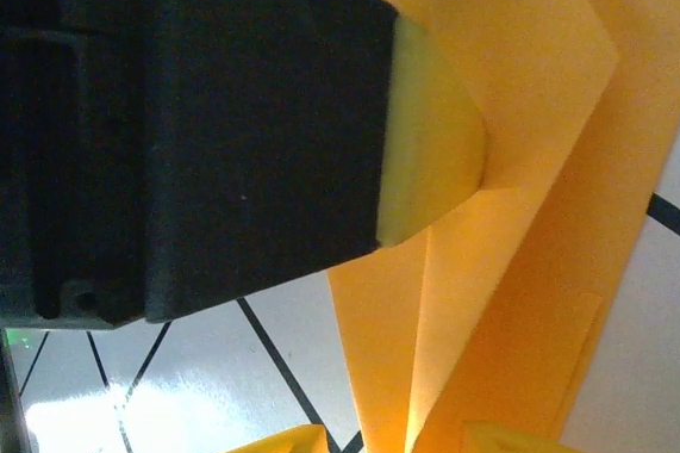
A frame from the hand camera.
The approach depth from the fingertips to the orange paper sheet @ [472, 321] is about 25 mm.
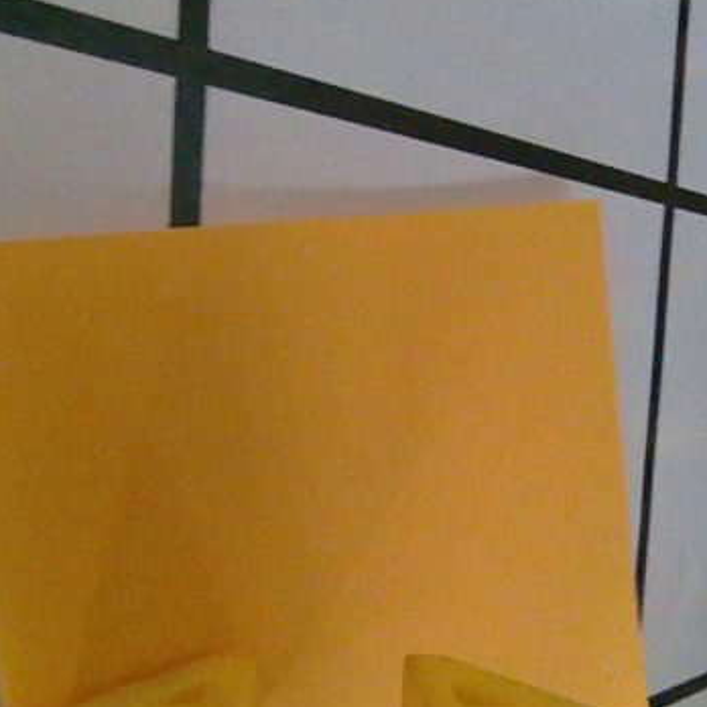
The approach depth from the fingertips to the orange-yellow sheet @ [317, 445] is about 18 mm.
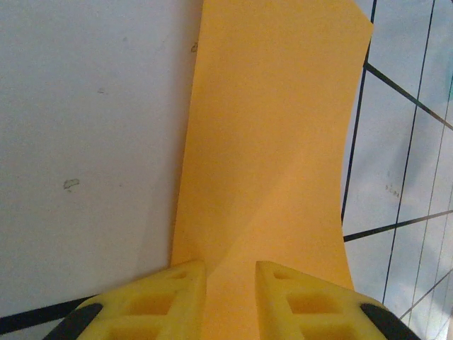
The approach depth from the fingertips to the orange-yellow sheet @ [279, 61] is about 44 mm.
